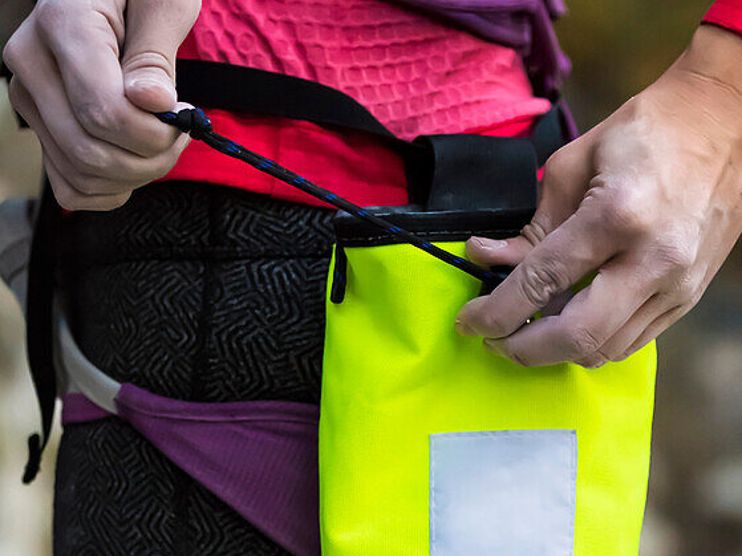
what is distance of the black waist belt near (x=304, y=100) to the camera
I'd estimate 1.090m.
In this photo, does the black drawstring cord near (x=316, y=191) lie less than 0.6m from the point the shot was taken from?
no
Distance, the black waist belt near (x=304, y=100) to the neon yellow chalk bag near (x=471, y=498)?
Somewhere around 0.219m.
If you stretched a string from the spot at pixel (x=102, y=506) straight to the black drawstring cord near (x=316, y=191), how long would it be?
About 0.225m, straight-line.
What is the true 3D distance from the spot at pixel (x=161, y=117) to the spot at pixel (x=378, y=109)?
The distance is about 0.164m.
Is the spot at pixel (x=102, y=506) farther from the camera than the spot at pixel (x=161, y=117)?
yes
